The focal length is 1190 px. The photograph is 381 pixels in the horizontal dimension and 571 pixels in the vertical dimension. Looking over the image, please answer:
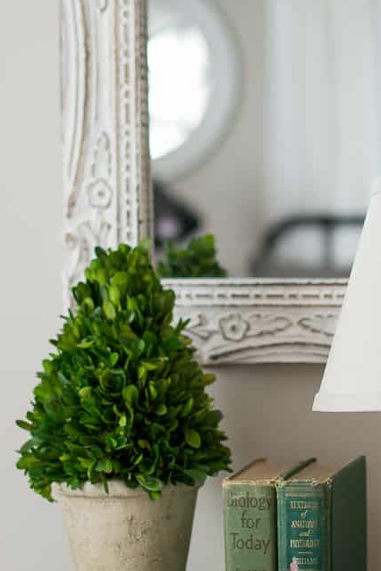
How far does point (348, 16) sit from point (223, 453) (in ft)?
1.78

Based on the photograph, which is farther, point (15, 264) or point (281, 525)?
point (15, 264)

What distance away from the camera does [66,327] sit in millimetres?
1296

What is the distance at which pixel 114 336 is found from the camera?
126 centimetres

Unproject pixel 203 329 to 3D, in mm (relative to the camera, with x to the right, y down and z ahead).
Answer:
(16, 54, 1471)

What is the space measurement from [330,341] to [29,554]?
0.49 meters

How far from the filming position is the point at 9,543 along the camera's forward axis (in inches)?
61.7

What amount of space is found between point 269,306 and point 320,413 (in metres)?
0.15

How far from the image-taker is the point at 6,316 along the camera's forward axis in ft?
5.11

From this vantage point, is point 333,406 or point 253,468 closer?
point 333,406

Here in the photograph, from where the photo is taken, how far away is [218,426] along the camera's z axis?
58.4 inches

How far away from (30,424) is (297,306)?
0.35 meters

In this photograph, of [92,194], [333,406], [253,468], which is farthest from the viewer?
[92,194]

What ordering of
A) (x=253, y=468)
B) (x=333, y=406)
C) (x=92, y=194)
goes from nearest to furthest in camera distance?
(x=333, y=406), (x=253, y=468), (x=92, y=194)

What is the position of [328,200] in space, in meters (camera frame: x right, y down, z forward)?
(0.17, -0.10, 1.43)

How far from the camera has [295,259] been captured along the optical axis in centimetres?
144

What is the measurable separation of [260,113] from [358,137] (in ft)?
0.40

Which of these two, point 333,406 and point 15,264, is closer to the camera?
point 333,406

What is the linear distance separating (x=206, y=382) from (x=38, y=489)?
217 millimetres

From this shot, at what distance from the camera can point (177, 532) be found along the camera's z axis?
50.6 inches

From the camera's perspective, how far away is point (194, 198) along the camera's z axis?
58.0 inches

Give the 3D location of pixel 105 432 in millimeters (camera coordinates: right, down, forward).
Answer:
(-89, 154, 1245)

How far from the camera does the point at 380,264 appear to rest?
1085mm
